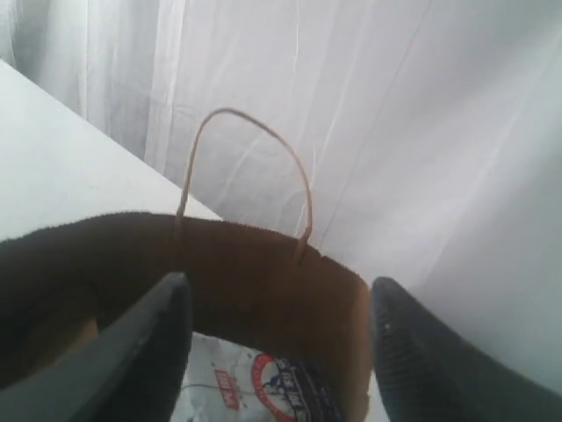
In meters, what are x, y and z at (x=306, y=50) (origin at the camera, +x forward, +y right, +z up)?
(0.626, 0.037, 0.204)

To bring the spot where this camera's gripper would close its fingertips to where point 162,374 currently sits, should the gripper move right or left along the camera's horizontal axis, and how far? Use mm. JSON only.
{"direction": "left", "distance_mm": 24}

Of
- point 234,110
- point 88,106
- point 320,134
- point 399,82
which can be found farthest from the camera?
point 88,106

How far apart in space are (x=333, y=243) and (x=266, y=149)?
188 mm

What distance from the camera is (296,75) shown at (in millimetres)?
645

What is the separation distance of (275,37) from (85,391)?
2.098 feet

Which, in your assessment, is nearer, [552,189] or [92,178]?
[552,189]

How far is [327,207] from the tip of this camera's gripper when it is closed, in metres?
0.559

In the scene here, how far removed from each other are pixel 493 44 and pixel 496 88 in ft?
0.160

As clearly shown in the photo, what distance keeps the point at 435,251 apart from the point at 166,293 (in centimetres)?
54.3

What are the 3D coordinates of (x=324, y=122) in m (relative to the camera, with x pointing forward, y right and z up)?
(0.639, 0.065, 0.103)

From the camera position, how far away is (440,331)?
0.088 meters

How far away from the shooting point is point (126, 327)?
87mm

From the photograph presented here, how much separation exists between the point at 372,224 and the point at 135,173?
395 mm

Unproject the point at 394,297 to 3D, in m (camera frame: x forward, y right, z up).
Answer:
(0.101, 0.027, -0.025)

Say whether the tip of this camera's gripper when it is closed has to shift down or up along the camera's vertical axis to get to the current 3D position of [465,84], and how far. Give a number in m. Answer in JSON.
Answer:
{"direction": "up", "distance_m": 0.159}

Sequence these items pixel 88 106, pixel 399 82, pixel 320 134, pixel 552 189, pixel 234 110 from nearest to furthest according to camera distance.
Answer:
pixel 552 189
pixel 399 82
pixel 320 134
pixel 234 110
pixel 88 106

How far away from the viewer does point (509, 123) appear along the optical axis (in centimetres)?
50.1

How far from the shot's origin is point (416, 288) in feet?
2.019

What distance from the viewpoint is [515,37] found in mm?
478

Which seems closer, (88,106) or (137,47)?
(137,47)

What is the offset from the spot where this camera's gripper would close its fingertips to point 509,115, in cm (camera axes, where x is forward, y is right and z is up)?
(37.9, 26.3, 11.9)

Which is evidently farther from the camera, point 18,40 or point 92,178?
point 18,40

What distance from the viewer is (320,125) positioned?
2.113 ft

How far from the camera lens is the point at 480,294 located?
56.9 centimetres

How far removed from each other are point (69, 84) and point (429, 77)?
0.791 metres

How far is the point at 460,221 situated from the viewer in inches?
21.97
